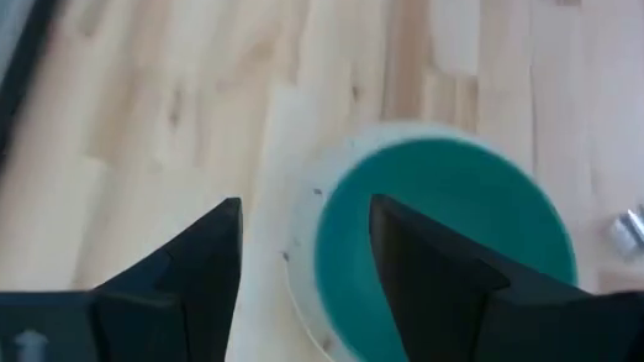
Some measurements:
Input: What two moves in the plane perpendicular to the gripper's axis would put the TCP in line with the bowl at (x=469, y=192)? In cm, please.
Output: It's 13.0 centimetres to the right and 7.0 centimetres down.
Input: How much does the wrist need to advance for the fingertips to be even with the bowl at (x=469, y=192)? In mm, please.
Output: Something like 151 millimetres.
